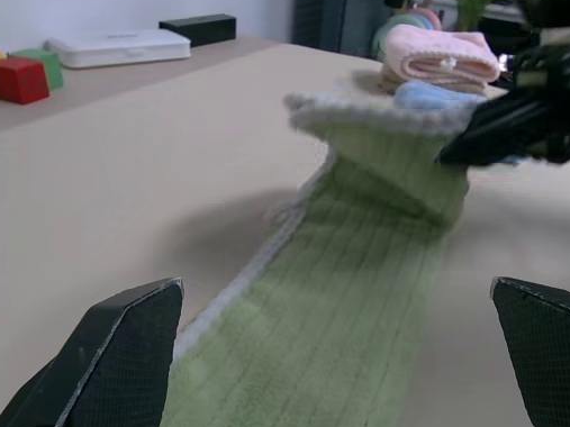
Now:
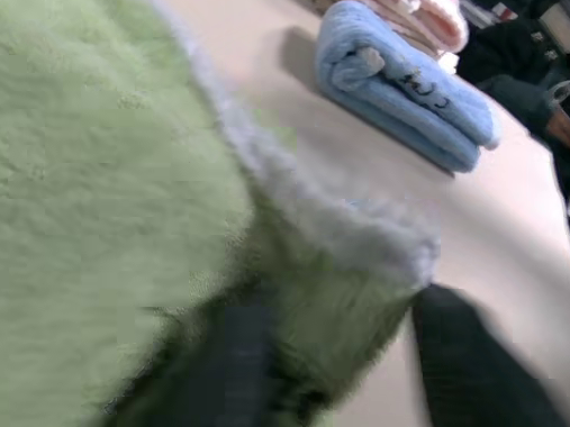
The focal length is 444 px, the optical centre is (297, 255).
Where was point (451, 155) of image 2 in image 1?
hidden
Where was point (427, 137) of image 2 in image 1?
hidden
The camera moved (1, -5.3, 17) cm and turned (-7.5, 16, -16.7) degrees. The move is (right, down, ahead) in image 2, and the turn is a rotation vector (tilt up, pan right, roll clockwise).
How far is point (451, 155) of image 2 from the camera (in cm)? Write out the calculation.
Same point in image 1: hidden, so can't triangulate
Estimated depth ≈ 34.1 cm
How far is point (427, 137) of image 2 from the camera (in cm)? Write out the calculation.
Same point in image 1: hidden, so can't triangulate
Estimated depth ≈ 33.4 cm
